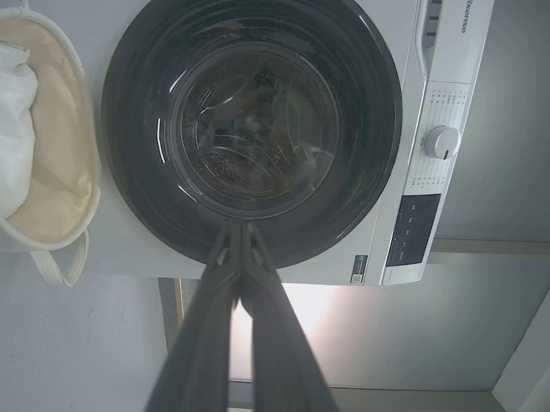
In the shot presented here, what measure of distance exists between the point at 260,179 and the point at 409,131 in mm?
253

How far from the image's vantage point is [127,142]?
0.434m

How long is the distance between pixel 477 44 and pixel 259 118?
0.337m

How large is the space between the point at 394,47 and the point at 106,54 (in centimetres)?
42.6

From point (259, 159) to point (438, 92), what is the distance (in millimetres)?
295

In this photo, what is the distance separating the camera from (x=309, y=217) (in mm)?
509

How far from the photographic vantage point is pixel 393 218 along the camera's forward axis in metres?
0.523

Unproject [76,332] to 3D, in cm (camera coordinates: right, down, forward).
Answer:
(-57.0, 36.6, 75.4)

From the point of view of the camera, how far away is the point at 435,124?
457mm

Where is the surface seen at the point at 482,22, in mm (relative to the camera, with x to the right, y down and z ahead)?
(294, -260, 405)

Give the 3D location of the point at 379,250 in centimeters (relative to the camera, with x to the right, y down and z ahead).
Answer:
(19.2, 8.4, 54.9)

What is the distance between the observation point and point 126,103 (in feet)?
1.357

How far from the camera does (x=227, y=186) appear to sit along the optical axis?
1.689 ft

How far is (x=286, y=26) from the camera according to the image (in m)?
0.400

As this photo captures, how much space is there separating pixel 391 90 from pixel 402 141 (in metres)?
0.093

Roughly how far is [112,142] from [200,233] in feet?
0.706

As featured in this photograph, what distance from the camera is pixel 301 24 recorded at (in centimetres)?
39.8

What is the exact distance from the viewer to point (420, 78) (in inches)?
16.90
